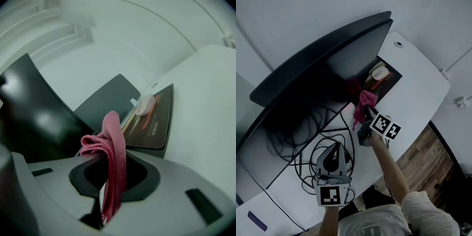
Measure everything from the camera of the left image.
### The surface at <118, 51> farther than the surface at <74, 95> by?
a) 163 mm b) 323 mm
a

### At what distance from the camera does the surface at <125, 63> appear?
a) 970 mm b) 623 mm
b

### The surface at <125, 63> to the surface at <131, 153>, how far?
a) 475 mm b) 827 mm c) 273 mm
b

### Could you figure out which of the surface at <131, 153> and the surface at <95, 81> is farther away?
a) the surface at <95, 81> b) the surface at <131, 153>
a

